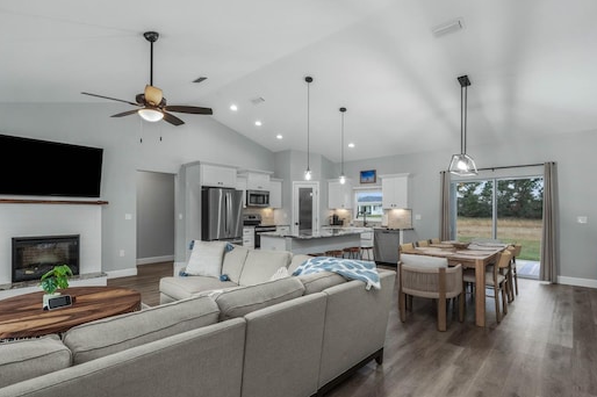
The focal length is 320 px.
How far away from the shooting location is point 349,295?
227 centimetres

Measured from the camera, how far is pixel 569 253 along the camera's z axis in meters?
6.01

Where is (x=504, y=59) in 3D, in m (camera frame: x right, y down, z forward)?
(2.61, -1.76, 4.37)

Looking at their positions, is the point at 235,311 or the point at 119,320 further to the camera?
the point at 235,311

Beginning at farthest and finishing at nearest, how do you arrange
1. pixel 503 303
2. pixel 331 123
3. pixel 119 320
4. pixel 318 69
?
pixel 331 123
pixel 318 69
pixel 503 303
pixel 119 320

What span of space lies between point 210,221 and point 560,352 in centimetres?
563

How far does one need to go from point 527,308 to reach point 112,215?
675 centimetres

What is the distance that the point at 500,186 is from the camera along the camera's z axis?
6.92 m

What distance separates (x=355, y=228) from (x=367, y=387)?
251 inches

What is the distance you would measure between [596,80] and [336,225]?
5.78 metres

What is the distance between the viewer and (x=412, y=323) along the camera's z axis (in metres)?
3.78

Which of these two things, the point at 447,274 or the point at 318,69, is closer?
the point at 447,274

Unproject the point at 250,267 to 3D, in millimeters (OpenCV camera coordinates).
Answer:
(-554, 781, 3569)

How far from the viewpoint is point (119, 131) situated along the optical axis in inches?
230

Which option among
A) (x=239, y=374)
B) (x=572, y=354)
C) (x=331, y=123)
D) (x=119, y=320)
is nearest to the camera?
(x=119, y=320)

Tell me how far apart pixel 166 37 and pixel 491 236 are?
6927 millimetres

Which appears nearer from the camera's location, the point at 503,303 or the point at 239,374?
the point at 239,374

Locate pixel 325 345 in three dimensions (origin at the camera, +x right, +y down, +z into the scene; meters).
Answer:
(0.17, 0.97, 2.11)

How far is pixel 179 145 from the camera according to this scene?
6843mm

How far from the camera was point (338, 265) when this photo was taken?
2590mm

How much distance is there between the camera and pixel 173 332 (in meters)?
1.36

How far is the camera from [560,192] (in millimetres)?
6118

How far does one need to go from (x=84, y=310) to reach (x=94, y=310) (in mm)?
91
